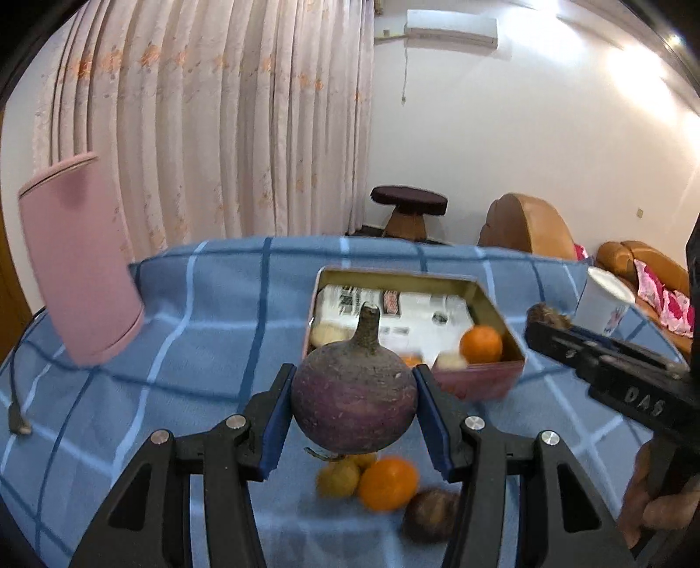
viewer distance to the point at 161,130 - 65 cm
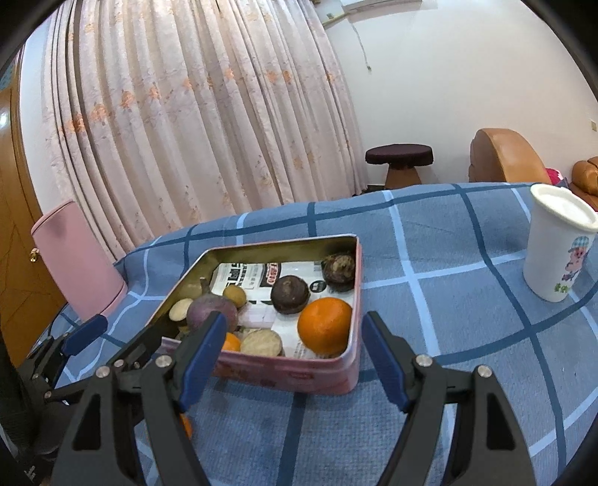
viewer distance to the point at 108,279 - 34 cm
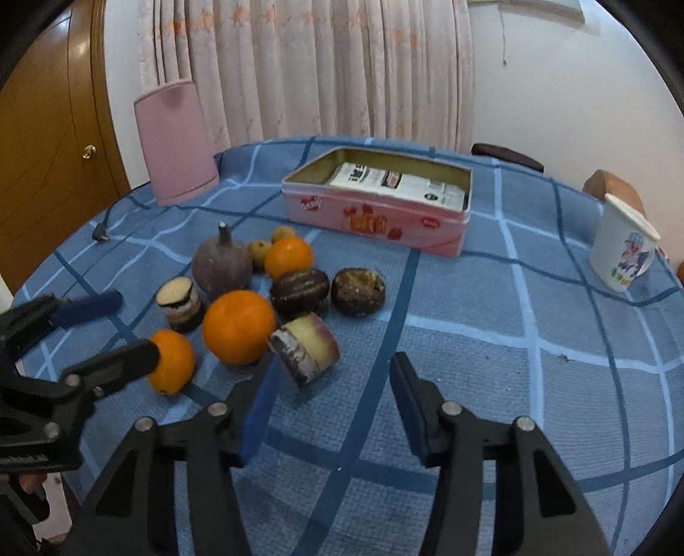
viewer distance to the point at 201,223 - 31 cm
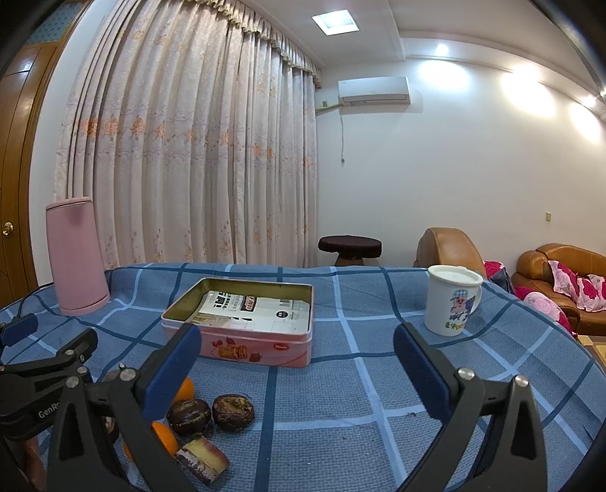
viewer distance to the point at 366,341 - 31 cm
